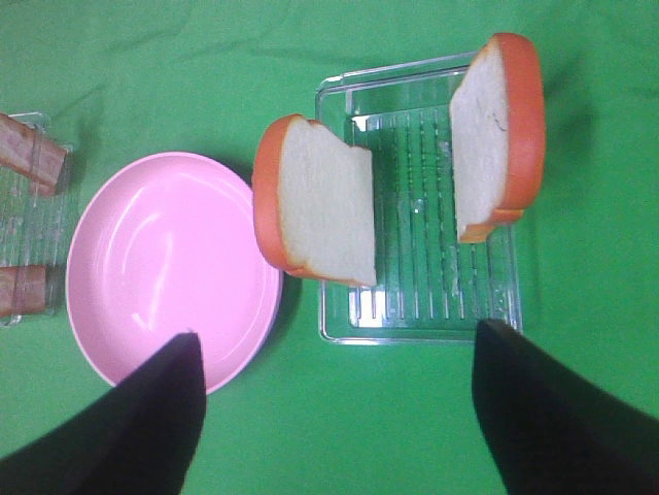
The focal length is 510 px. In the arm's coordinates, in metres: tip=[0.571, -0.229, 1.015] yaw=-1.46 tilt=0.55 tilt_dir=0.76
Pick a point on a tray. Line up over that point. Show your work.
Tray: pixel (440, 284)
Going straight down, the gripper lands at: (451, 295)
Offset right in the picture ≈ -0.008 m
Offset up in the picture ≈ 0.008 m
Picture right, in the arm's axes = (cos(yaw), sin(yaw)) = (cos(-1.46), sin(-1.46)) = (0.111, -0.994)
Picture up, in the arm's axes = (-sin(yaw), cos(yaw)) = (0.994, 0.111)
Move = offset right * picture right + offset up * picture up = -0.008 * (0.111, -0.994) + 0.008 * (0.994, 0.111) = (0.007, 0.009) m
Target = tip + move = (0.571, -0.229) + (0.007, 0.009) = (0.578, -0.220) m
Distance to move = sqrt(0.007^2 + 0.009^2) = 0.011 m
Already lined up (within 0.02 m)? 0.011 < 0.02, so yes
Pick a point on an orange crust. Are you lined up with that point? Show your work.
Orange crust: pixel (522, 72)
Going straight down, the gripper lands at: (451, 295)
Offset right in the picture ≈ 0.047 m
Offset up in the picture ≈ 0.122 m
Picture right, in the arm's axes = (cos(yaw), sin(yaw)) = (cos(-1.46), sin(-1.46)) = (0.111, -0.994)
Picture up, in the arm's axes = (-sin(yaw), cos(yaw)) = (0.994, 0.111)
Move = offset right * picture right + offset up * picture up = 0.047 * (0.111, -0.994) + 0.122 * (0.994, 0.111) = (0.126, -0.033) m
Target = tip + move = (0.571, -0.229) + (0.126, -0.033) = (0.697, -0.262) m
Distance to move = sqrt(0.126^2 + (-0.033)^2) = 0.130 m
Lined up (within 0.02 m)? 0.130 >= 0.02, so no
